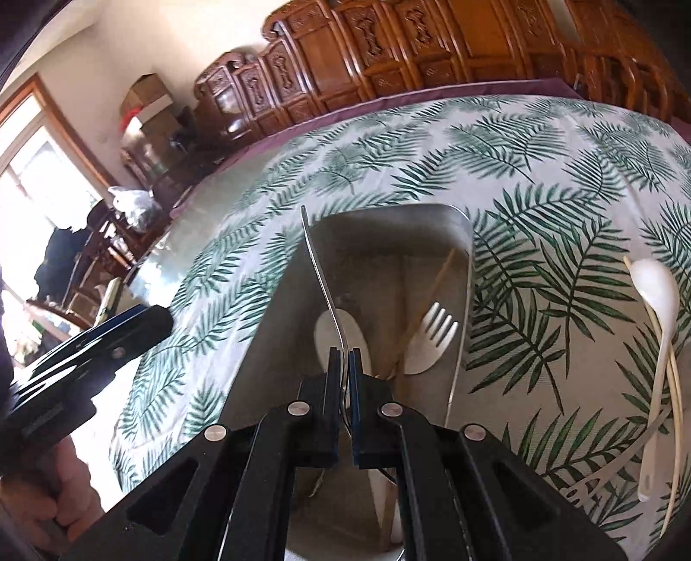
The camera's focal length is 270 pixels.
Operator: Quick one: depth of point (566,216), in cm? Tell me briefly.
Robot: The depth of point (566,216) is 16.4 centimetres.
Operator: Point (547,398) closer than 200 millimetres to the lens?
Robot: yes
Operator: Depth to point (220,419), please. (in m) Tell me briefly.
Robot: The camera is separated from point (220,419) by 0.133 metres.
